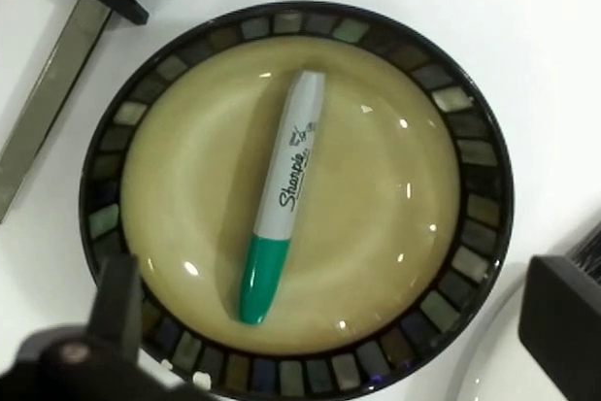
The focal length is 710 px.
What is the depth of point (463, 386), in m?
0.404
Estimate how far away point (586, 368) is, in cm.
13.4
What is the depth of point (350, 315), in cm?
37.6
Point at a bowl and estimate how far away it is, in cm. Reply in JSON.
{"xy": [489, 209], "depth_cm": 34.3}
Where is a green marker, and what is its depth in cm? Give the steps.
Location: (283, 190)
Edges: (250, 324), (310, 71)
Size in pixels = sqrt((310 - 250)**2 + (324 - 71)**2) = 260 px
Physical size ~ 12.9 cm
Depth = focal length * physical size / size in pixels = 710 * 12.9 / 260 = 35.2 cm
